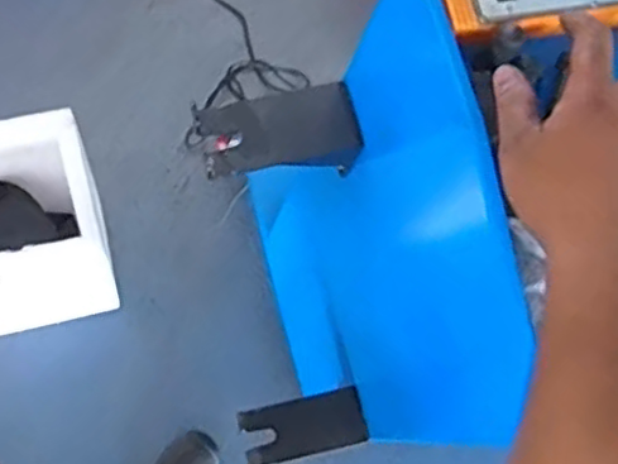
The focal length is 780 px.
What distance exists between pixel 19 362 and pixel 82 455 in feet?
0.67

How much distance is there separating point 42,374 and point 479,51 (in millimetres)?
1108

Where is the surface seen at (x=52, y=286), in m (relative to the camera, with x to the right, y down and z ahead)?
(-0.457, 0.098, 1.346)

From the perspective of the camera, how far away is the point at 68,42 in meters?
1.54

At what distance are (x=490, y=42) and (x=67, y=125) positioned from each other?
27.01 inches

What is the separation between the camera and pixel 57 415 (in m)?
1.39

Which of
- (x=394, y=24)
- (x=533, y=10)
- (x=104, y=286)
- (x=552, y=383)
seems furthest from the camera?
(x=104, y=286)

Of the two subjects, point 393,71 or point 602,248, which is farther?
point 393,71

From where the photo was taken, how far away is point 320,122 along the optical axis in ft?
2.35

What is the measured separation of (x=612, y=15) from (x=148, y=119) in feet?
3.62

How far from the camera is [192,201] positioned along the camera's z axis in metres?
1.50

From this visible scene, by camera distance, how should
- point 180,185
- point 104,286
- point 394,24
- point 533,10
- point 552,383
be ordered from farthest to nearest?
point 180,185, point 104,286, point 394,24, point 533,10, point 552,383

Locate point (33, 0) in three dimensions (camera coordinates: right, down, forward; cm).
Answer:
(-57.5, -48.4, 154.8)

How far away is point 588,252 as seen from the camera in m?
0.42

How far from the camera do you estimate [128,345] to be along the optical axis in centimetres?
143.3

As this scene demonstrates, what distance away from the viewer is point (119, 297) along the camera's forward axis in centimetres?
139.8

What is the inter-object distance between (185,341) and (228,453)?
213mm

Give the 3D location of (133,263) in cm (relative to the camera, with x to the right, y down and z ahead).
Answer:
(-33.9, 6.1, 147.3)

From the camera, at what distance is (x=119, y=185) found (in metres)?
1.51

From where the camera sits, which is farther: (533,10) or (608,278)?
(533,10)

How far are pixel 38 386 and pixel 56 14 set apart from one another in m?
0.76

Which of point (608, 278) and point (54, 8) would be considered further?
point (54, 8)

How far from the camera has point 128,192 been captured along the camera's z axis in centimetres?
150.9
